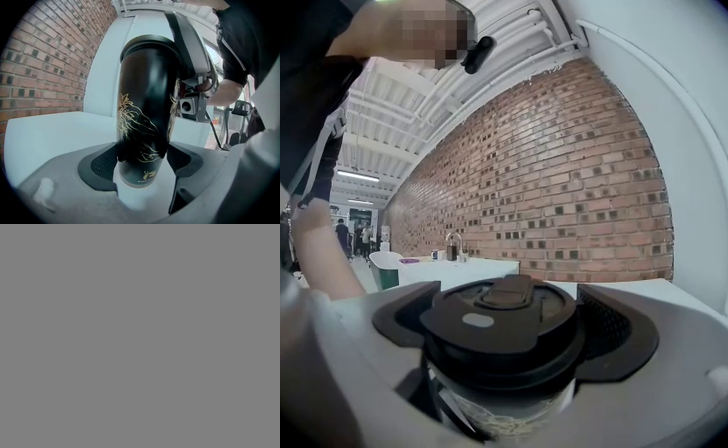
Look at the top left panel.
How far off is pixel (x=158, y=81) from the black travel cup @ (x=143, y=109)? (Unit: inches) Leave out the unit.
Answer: 1.3
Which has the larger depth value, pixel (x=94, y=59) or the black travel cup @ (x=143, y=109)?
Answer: pixel (x=94, y=59)
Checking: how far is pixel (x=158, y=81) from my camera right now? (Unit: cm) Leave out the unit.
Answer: 6.6
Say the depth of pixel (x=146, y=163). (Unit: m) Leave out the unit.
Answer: 0.080
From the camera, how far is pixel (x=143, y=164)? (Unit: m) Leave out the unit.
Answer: 0.080
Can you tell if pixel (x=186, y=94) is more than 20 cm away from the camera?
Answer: no
